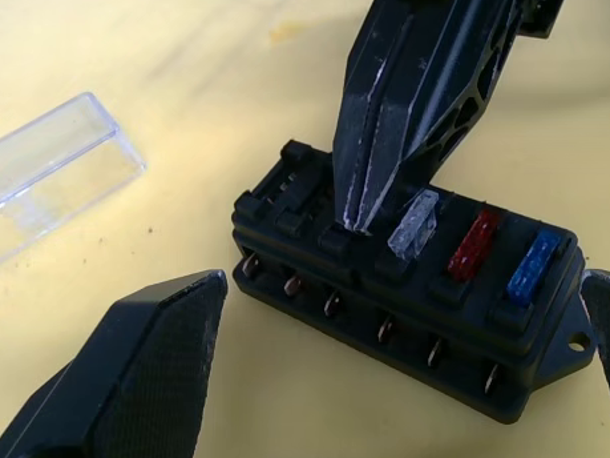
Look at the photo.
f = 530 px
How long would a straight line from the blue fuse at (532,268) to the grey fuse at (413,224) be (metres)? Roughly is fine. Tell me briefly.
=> Around 0.03 metres.
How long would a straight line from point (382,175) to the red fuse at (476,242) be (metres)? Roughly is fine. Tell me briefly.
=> Around 0.03 metres.
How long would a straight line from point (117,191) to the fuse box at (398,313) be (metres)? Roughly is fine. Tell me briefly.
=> Around 0.13 metres.
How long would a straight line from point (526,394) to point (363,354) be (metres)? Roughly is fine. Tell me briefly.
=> Around 0.05 metres.
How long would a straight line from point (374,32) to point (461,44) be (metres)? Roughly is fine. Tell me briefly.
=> Around 0.02 metres.
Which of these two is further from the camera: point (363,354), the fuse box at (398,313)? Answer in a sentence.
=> Point (363,354) is deeper.
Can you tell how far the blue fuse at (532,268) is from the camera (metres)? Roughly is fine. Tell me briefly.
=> Roughly 0.11 metres.
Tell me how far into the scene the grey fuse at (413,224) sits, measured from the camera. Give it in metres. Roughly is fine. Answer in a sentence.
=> I'd estimate 0.12 metres.
